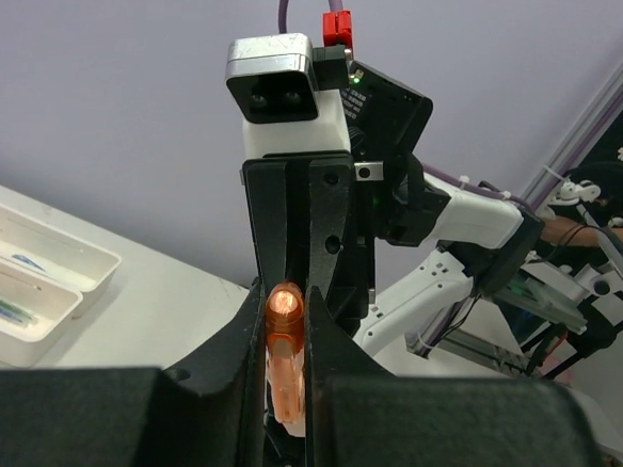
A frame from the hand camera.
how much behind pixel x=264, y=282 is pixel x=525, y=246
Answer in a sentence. I'd say 28.3 cm.
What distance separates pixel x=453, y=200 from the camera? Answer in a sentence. It's about 39.5 cm away.
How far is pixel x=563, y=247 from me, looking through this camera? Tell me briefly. Roughly 75.6 cm.
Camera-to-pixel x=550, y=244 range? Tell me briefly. Roughly 76.4 cm from the viewpoint.
